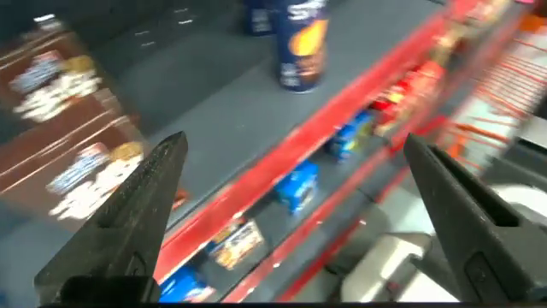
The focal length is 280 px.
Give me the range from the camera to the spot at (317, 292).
1.045 m

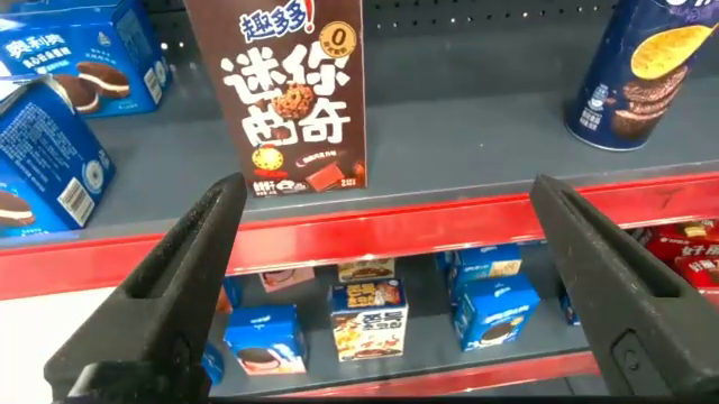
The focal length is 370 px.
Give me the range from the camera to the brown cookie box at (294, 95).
0.224 m

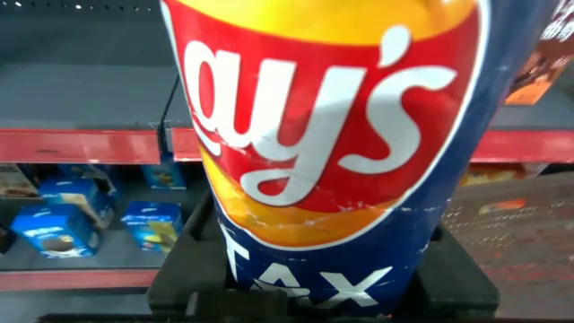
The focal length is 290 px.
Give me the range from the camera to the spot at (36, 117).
0.330 m

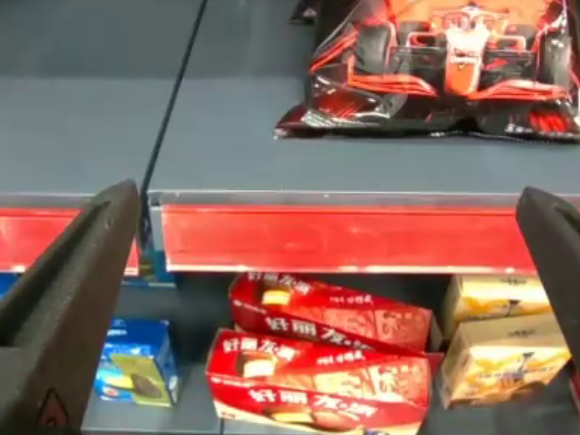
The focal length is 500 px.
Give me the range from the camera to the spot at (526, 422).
0.591 m

